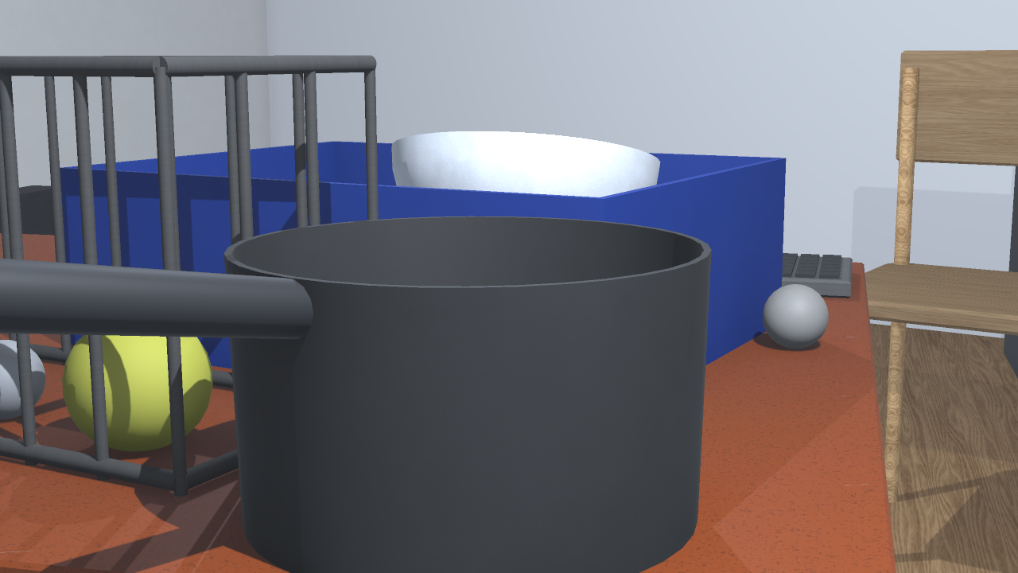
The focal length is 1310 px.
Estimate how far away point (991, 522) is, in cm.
239.8
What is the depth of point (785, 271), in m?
1.074
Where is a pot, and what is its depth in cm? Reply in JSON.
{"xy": [437, 385], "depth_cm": 45.6}
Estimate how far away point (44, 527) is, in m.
0.547
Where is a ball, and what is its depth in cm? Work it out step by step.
Location: (795, 316)
Edge pixels: (763, 316), (828, 316)
Apparent span = 828 - 763 = 65 px
True span ≈ 4.2 cm
Depth = focal length · true span / apparent span = 1310 · 4.2 / 65 = 84.6 cm
